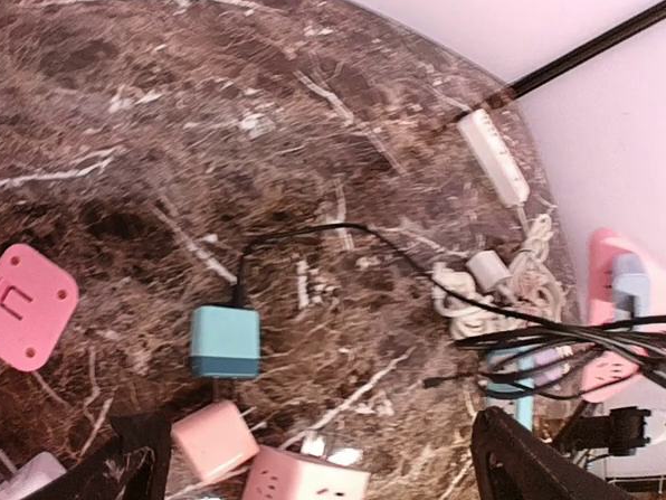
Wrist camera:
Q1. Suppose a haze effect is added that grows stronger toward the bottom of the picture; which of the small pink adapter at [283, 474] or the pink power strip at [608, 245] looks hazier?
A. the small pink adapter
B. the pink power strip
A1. A.

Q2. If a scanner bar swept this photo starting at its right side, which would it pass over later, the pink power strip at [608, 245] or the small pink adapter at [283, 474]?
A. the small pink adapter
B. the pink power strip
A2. A.

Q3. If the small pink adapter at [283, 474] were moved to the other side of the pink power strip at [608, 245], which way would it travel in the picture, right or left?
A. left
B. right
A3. B.

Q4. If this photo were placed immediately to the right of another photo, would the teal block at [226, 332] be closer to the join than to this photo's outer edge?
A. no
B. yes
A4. B.

